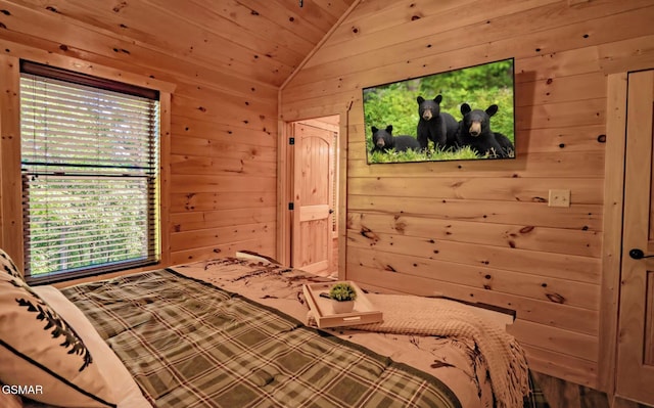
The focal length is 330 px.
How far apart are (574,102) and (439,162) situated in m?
0.95

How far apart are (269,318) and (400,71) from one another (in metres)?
2.44

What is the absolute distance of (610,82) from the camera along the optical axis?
6.73 ft

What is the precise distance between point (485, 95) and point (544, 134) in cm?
47

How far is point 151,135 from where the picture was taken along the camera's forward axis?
2.86m

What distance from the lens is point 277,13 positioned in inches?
118

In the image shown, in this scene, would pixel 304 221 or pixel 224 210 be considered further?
pixel 304 221

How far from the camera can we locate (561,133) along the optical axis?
7.27 ft

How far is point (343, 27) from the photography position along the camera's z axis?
3334 millimetres

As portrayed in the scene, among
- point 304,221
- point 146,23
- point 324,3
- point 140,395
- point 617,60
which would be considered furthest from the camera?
point 304,221

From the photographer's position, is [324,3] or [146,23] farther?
[324,3]

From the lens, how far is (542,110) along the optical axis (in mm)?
2281

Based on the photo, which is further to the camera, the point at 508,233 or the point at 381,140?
the point at 381,140

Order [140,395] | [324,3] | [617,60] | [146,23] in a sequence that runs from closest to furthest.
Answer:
[140,395]
[617,60]
[146,23]
[324,3]

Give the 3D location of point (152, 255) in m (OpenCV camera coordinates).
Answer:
(-1.54, 0.45, 2.93)

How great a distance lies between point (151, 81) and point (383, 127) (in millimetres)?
2010

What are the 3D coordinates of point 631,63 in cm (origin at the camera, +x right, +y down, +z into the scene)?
(183, -84, 200)

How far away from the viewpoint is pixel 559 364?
7.44ft

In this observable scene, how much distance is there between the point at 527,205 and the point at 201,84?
2.99 meters

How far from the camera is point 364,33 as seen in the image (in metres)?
3.18

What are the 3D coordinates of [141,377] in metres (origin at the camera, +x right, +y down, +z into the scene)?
(-0.53, 0.49, 0.95)

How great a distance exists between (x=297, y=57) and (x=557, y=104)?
2.50m

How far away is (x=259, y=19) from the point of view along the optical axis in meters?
2.98
